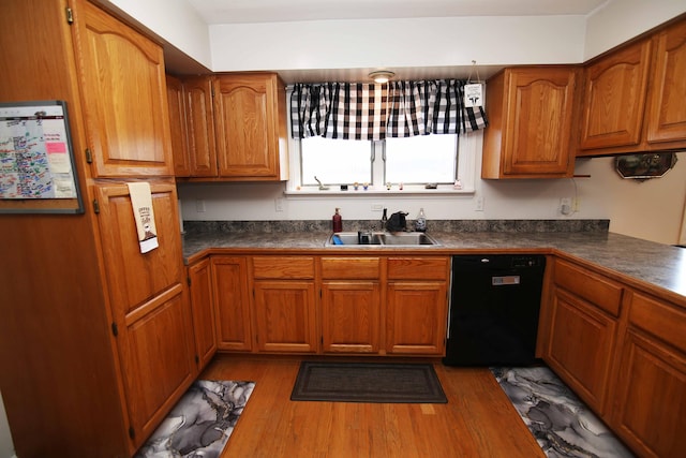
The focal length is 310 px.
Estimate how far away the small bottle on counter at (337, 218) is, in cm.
264.5
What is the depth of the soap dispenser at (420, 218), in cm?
263.1
